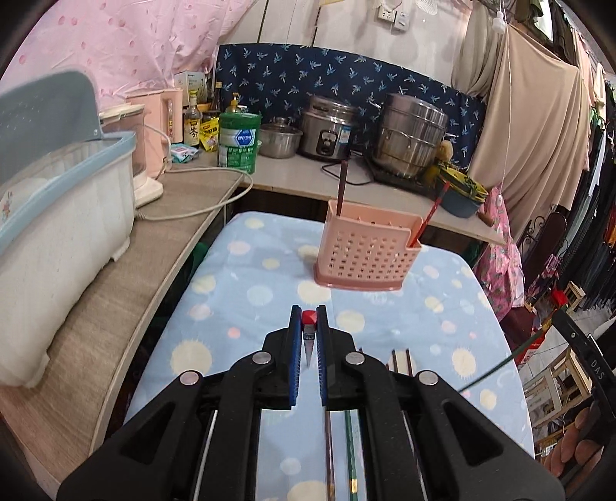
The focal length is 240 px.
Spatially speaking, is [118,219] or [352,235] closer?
[118,219]

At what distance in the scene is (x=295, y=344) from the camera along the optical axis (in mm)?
87

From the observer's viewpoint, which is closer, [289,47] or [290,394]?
[290,394]

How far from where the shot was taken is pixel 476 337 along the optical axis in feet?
1.25

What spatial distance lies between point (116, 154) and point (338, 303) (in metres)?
0.42

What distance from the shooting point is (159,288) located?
0.28m

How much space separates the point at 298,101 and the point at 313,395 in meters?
1.19

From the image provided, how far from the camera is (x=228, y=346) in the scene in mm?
308

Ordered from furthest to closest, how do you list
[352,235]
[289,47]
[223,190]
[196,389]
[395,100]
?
[289,47] → [395,100] → [223,190] → [352,235] → [196,389]

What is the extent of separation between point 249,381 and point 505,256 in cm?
123.2

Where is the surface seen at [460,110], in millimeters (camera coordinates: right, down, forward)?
(801, -740, 899)

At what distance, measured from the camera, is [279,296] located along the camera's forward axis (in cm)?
40.2

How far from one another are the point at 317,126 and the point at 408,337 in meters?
0.80

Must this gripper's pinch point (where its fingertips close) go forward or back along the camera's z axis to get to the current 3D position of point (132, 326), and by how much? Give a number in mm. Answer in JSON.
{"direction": "forward", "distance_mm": 95}

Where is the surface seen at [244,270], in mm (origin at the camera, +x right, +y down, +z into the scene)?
(-121, 39, 432)

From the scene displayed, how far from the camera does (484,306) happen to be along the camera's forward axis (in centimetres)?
45.9

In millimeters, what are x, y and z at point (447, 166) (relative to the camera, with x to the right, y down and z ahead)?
(648, -389, 917)

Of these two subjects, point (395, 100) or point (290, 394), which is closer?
point (290, 394)

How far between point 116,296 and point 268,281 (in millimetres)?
266

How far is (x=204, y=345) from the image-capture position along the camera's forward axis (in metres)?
0.30

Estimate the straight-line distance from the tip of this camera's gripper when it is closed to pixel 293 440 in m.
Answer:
0.22

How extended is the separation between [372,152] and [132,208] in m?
0.89

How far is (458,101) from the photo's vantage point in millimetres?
888

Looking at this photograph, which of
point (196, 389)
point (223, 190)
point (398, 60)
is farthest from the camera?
point (398, 60)

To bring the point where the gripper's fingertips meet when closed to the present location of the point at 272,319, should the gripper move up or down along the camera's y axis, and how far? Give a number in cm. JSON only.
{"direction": "down", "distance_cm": 7.5}

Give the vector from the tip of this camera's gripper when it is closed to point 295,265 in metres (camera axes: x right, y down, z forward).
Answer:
(-0.025, -0.004, 0.340)

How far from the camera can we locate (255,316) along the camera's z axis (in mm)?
360
